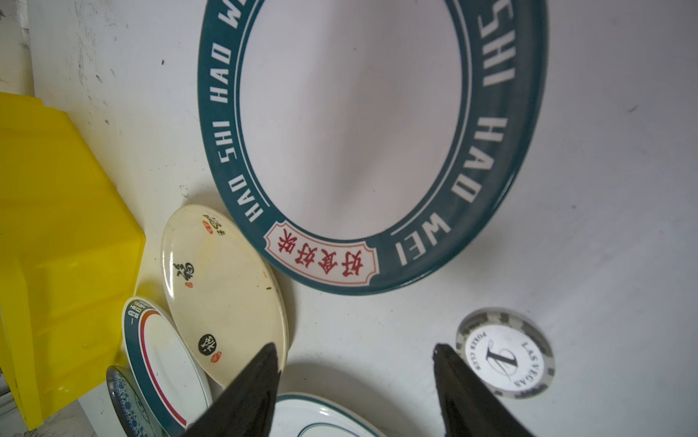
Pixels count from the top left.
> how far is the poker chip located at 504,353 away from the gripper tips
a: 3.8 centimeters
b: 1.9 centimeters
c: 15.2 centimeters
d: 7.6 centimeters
d
